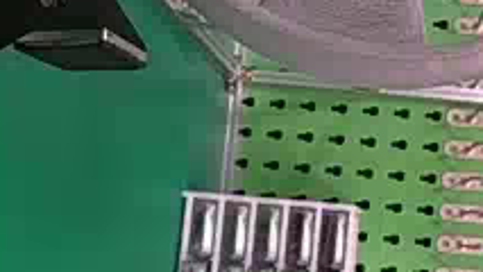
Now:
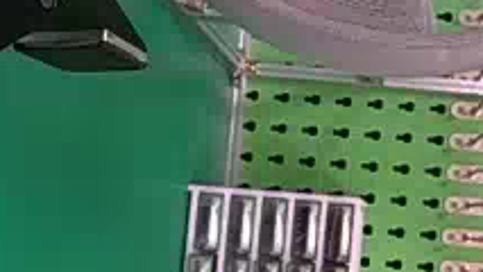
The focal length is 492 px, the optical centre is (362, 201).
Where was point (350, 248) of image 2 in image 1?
[344, 255]
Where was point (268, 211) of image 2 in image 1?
[263, 218]
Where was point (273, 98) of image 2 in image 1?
[268, 105]
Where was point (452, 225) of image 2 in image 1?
[447, 232]
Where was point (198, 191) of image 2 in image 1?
[193, 198]
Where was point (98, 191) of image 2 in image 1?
[91, 198]
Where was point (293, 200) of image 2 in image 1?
[288, 207]
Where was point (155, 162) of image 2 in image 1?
[149, 168]
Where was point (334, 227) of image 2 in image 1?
[329, 234]
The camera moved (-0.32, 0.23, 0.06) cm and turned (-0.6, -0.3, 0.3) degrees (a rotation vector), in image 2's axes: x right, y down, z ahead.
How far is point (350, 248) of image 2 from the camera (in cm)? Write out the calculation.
Same point in image 1: (344, 255)
Lens distortion: small
Without the rotation = (344, 255) rotated by (0.6, 0.3, -0.3) degrees = (347, 250)
Disparity in x = 347 − 350 = -3 px, too small to triangulate
Depth ≈ 62.1 cm
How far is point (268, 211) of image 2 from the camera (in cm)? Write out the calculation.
Same point in image 1: (263, 218)
Lens distortion: small
Without the rotation = (263, 218) rotated by (0.6, 0.3, -0.3) degrees = (266, 213)
Disparity in x = 266 − 268 = -2 px, too small to triangulate
Depth ≈ 63.5 cm
